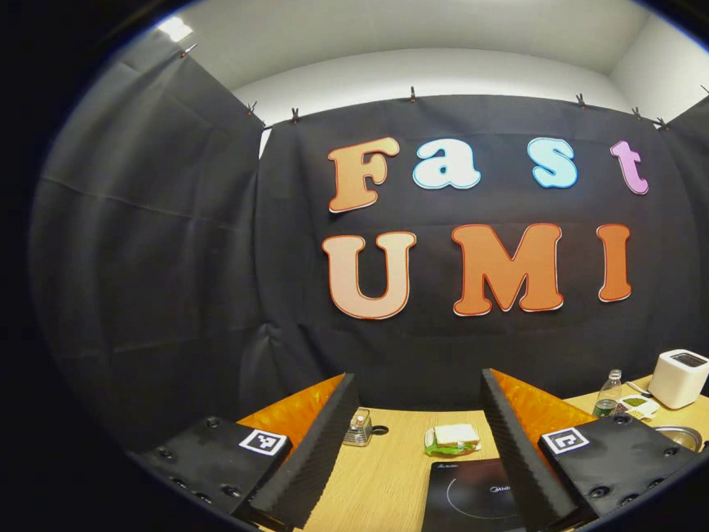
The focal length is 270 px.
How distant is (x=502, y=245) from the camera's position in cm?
71.3

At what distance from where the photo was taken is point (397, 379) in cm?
79.6

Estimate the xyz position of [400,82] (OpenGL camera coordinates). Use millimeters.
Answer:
(168, 1063, -1011)

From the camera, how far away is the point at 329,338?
90.5 centimetres

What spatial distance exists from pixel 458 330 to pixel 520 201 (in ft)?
1.726

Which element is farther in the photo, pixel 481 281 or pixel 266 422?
pixel 481 281

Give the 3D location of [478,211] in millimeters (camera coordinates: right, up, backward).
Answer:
(398, 203, -762)

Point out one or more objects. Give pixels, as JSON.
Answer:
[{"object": "table", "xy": [380, 485]}, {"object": "induction cooktop", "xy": [474, 500]}]

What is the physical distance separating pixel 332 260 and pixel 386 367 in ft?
1.512

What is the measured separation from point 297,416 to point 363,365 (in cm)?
81.3

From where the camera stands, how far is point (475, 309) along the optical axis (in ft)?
2.368

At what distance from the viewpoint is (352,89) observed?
1.108 metres

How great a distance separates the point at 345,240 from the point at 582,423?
35.37 inches

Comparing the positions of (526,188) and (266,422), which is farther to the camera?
(526,188)

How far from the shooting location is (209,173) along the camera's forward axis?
0.787 metres

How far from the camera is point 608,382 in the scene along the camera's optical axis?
303 mm

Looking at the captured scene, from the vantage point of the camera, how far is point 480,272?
2.392 feet

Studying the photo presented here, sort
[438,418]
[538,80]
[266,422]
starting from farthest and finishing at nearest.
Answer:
[538,80]
[438,418]
[266,422]
